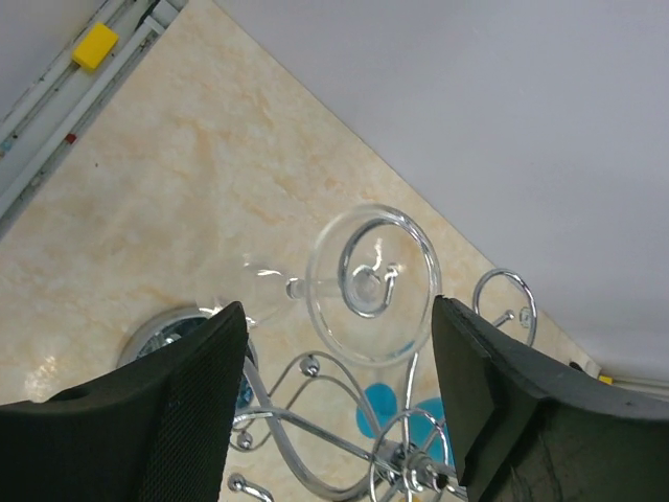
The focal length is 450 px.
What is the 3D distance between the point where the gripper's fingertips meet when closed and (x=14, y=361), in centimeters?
38.1

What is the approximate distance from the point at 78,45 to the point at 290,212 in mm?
284

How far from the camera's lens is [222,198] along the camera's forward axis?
1.703ft

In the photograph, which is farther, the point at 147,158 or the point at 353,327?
the point at 353,327

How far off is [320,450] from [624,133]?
0.508 metres

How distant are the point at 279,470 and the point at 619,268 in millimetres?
574

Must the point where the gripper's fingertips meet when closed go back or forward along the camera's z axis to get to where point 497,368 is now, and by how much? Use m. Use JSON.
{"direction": "back", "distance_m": 0.060}

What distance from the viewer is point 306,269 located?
1.901 ft

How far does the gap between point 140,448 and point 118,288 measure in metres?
0.421

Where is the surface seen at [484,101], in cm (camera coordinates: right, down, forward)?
(16.9, -16.8, 50.5)

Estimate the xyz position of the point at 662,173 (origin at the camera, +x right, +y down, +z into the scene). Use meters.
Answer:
(0.368, -0.087, 0.494)

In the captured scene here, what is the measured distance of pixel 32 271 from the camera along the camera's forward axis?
0.408 meters

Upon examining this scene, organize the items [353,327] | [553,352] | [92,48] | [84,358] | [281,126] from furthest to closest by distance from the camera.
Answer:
[553,352] > [353,327] > [281,126] > [92,48] > [84,358]

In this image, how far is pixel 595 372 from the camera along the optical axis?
1025mm

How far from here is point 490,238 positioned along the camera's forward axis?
750 mm

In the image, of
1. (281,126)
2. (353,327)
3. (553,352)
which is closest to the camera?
(281,126)

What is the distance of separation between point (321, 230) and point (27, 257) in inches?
12.69

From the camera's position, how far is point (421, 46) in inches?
18.66

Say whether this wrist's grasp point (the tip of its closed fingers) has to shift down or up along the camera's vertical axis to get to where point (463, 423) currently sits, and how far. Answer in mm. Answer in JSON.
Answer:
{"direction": "down", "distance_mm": 24}

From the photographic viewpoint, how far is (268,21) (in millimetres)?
525

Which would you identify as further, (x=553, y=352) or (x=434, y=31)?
(x=553, y=352)

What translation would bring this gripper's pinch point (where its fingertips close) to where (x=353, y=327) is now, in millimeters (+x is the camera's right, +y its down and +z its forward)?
(23, 85, 467)

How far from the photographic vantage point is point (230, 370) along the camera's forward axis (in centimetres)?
12.3

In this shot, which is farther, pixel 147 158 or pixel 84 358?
pixel 147 158

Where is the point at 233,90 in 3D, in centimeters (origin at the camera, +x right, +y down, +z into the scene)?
(-12.0, -19.1, 53.8)

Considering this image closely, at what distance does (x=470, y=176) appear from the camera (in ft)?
2.061

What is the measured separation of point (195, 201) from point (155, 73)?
0.142 metres
